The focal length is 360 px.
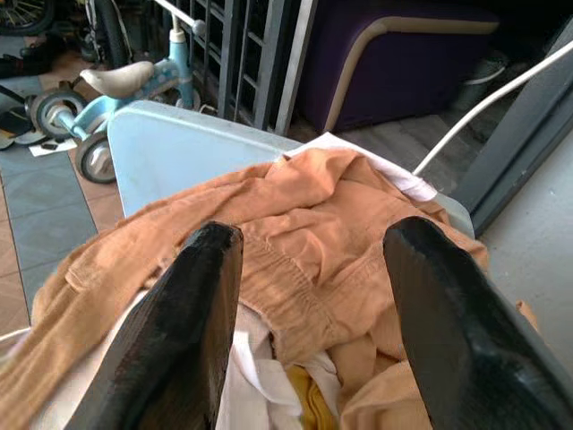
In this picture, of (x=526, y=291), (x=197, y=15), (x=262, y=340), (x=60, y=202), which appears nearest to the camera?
(x=262, y=340)

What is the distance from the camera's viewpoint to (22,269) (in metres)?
0.897

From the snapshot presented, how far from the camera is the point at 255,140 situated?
1.098ft

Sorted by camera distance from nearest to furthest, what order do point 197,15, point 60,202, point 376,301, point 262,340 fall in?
point 262,340 < point 376,301 < point 60,202 < point 197,15

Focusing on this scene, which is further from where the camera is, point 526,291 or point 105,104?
point 105,104

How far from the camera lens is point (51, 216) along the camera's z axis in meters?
1.011

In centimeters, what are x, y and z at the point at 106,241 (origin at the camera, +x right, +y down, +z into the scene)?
(-11.1, 2.0, 22.0)

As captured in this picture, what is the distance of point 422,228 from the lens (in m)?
0.090

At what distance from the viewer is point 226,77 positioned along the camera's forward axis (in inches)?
47.15

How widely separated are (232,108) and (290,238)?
1150 mm

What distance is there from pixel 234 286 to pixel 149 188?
1.064 feet

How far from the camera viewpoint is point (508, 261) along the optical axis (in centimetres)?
71.0

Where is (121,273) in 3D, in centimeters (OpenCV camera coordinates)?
(-9.0, 3.5, 19.3)

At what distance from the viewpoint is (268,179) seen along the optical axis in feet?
0.879

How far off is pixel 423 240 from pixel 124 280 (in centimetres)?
16.0

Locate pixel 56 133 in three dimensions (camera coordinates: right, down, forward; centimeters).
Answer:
(-75.8, -24.3, 118.0)

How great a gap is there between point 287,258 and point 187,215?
7.4 centimetres

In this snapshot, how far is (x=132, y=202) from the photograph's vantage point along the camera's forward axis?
15.73 inches

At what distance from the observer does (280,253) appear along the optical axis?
0.647 feet

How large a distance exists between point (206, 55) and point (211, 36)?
67 mm

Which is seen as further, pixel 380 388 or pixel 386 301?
pixel 386 301

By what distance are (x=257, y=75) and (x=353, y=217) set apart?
105.6cm

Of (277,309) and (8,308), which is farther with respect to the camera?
(8,308)
